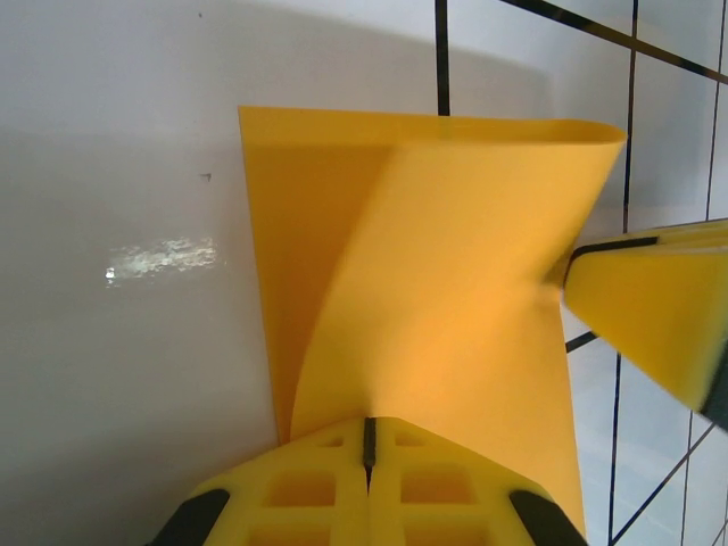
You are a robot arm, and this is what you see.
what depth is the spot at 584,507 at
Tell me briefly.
Looks like 6.7 inches.
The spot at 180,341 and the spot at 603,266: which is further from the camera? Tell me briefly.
the spot at 603,266
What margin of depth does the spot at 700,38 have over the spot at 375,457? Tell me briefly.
4.8 inches more distance.
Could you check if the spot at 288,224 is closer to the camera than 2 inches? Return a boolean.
False
